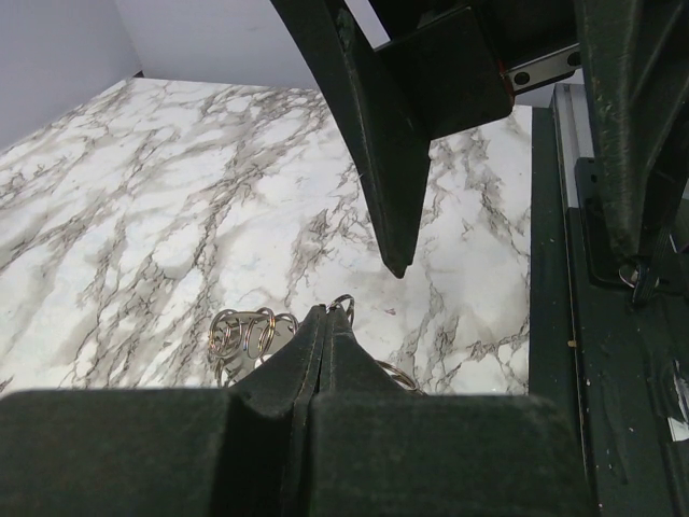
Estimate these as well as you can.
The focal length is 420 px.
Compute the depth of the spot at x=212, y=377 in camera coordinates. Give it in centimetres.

31.3 centimetres

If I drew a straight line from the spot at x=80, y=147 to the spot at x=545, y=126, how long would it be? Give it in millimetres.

643 millimetres

